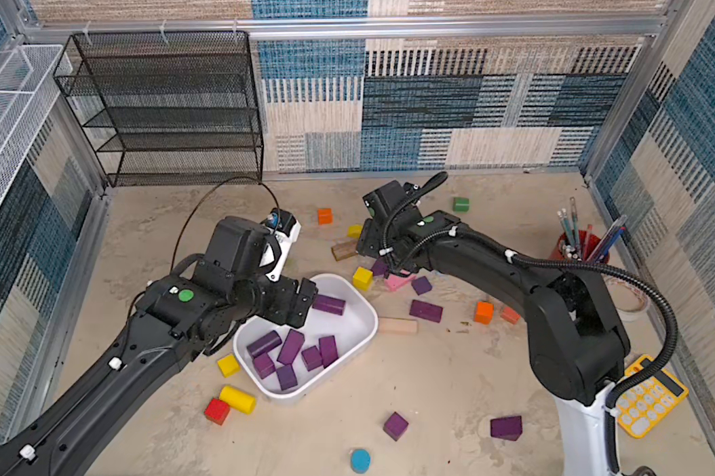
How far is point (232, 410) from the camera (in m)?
0.876
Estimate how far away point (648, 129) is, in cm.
105.8
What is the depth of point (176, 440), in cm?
85.6
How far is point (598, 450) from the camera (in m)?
0.602
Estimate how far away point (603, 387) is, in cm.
57.8
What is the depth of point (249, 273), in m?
0.604
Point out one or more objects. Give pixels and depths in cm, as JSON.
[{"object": "purple cube", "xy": [395, 426], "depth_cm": 84.5}, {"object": "blue round disc block", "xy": [360, 460], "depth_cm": 80.5}, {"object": "black wire mesh shelf", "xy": [133, 92], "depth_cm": 108.0}, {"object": "yellow cylinder block", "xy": [245, 403], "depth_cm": 87.2}, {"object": "small yellow cube block", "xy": [228, 367], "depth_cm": 91.3}, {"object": "red cube block", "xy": [217, 410], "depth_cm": 87.1}]
